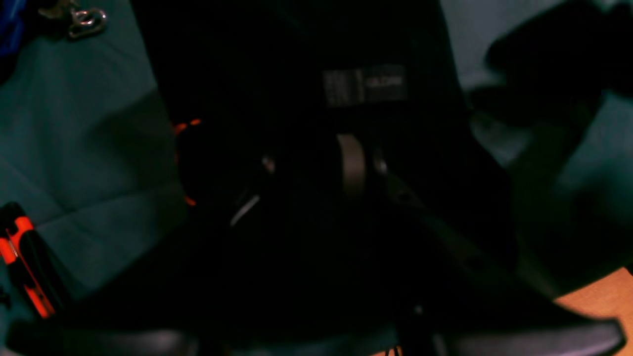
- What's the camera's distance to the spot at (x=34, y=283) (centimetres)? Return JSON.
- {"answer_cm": 22.3}
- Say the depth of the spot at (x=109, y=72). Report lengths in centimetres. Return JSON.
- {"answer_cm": 23.4}
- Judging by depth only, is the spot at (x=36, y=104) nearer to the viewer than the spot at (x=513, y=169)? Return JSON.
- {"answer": false}
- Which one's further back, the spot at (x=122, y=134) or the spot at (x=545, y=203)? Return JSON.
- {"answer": "spot at (x=122, y=134)"}
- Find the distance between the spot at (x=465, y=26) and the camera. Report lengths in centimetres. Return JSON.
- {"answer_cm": 20.3}
